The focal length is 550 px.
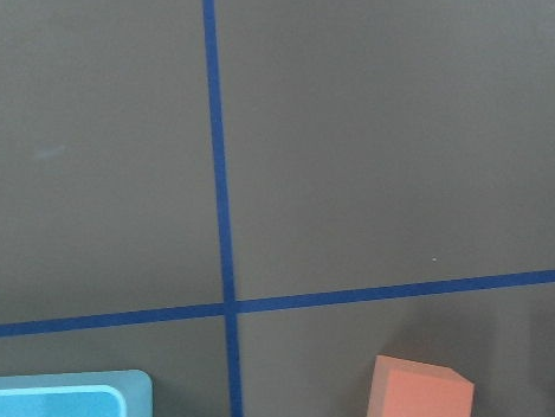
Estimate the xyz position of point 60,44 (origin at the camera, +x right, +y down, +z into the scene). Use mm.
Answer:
(-183, -139, 467)

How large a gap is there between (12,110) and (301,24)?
9.98 inches

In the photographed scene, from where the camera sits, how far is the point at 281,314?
446 millimetres

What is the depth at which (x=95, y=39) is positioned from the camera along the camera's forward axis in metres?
0.467

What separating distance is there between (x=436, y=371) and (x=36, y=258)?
12.84 inches

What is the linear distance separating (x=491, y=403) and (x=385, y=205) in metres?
0.179

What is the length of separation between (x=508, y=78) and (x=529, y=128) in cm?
4.6

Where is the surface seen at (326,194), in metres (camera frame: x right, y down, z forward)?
(0.040, -0.011, 0.454)

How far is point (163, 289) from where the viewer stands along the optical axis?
449 mm

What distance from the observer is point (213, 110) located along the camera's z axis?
460mm

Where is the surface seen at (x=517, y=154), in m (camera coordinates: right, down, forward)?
(0.201, -0.045, 0.455)

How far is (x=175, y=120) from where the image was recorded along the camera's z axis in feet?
1.510

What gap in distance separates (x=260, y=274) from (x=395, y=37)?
231mm

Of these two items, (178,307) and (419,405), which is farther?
(178,307)

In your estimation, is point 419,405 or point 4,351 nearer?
point 419,405

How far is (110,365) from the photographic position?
0.444 metres

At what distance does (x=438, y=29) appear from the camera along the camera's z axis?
1.526 ft

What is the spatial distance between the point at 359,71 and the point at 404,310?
203 mm

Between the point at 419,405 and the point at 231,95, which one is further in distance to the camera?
the point at 231,95

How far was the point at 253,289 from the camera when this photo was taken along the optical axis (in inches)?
17.63

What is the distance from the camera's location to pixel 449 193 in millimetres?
453
